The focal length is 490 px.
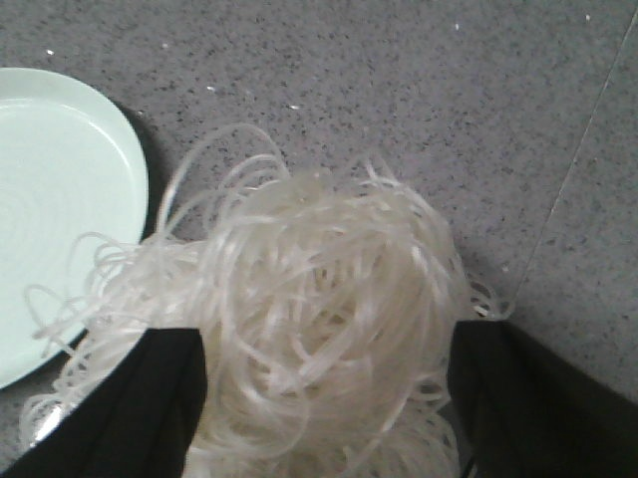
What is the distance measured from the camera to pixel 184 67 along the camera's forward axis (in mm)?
300

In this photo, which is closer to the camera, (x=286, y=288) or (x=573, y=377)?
(x=573, y=377)

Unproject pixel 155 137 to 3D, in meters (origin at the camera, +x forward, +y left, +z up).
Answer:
(0.280, 0.091, 0.051)

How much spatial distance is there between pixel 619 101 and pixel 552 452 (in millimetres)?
282

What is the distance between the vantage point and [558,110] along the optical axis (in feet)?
0.943

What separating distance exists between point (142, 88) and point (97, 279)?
0.394 ft

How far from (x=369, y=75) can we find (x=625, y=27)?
0.167 m

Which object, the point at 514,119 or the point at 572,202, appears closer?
the point at 572,202

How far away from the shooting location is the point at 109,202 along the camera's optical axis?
0.261 m

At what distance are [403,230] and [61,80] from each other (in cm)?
22.7

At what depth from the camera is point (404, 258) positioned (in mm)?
146

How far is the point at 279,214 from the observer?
148 mm

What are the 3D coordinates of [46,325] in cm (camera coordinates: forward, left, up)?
(23.8, 12.9, -4.7)

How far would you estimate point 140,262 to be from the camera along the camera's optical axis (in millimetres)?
164

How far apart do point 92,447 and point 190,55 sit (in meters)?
0.273

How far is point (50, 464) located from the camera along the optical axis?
0.069 metres

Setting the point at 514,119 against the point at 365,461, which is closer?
the point at 365,461

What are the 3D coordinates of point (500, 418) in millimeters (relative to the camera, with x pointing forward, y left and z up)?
(80, -30, -31)

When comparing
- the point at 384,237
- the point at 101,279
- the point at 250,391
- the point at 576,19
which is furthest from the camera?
the point at 576,19

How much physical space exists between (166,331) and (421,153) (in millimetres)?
204

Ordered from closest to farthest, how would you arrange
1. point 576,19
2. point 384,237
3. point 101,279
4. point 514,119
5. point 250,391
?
1. point 250,391
2. point 384,237
3. point 101,279
4. point 514,119
5. point 576,19

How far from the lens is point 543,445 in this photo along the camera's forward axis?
0.072 meters

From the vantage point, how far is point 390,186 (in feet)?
0.876
